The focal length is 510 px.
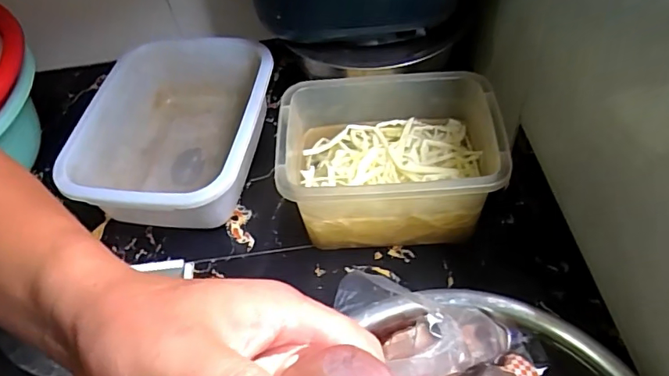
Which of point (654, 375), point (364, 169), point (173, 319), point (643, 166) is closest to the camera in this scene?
point (173, 319)

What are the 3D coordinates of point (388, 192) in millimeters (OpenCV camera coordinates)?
(56, 4, 520)

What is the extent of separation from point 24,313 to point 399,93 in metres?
0.47

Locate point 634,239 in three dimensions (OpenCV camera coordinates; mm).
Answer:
(279, 48, 471)

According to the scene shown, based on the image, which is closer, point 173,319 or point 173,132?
point 173,319

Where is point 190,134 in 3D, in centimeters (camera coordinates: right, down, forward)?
(-22.4, -8.3, 78.8)

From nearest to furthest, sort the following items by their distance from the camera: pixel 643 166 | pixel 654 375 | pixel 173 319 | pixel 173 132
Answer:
pixel 173 319, pixel 654 375, pixel 643 166, pixel 173 132

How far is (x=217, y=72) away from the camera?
0.76 meters

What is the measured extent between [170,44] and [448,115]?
1.407ft

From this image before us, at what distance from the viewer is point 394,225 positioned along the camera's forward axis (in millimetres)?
590

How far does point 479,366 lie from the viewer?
0.44 metres

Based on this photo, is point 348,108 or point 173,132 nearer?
point 348,108

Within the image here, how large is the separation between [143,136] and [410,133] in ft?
1.39

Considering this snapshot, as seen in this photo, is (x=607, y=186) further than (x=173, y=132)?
No

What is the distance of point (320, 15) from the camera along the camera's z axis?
0.59m

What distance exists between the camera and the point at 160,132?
791 mm

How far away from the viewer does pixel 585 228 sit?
1.663 feet

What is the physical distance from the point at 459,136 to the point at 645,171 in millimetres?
209

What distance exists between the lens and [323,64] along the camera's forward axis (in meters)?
0.63

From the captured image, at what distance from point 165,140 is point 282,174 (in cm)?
32.5

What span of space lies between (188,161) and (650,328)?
61.0 centimetres

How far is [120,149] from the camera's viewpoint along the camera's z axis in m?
0.78

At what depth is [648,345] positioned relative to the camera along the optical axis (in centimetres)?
43.6
